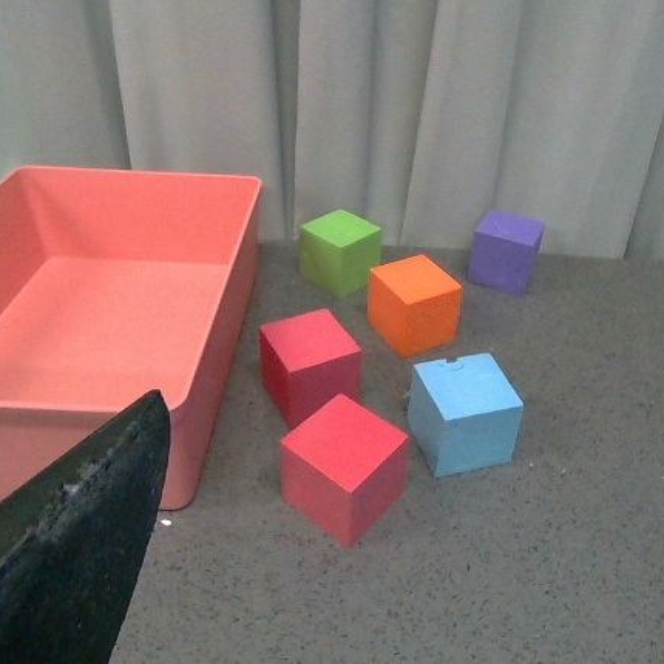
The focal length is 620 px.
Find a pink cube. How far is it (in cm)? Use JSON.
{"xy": [343, 462], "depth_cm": 37.6}
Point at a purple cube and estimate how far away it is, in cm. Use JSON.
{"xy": [508, 238], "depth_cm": 62.2}
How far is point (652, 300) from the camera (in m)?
0.661
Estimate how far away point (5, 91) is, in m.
0.626
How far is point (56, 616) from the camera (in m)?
0.070
